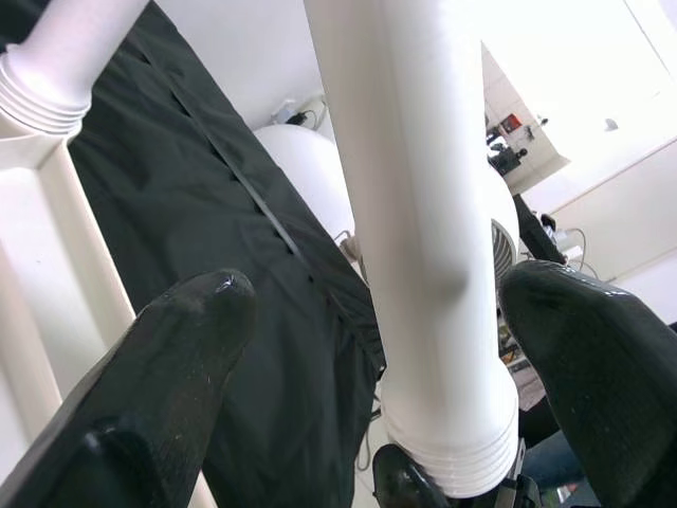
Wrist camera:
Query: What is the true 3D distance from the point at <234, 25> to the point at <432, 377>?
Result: approx. 33.2 inches
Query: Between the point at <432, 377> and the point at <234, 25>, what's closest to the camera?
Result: the point at <432, 377>
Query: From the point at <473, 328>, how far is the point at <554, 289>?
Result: approx. 1.3 inches
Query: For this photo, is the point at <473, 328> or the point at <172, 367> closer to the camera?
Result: the point at <172, 367>
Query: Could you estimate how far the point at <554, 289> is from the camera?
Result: approx. 3.3 inches
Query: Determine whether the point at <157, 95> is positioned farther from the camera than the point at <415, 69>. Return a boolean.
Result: true
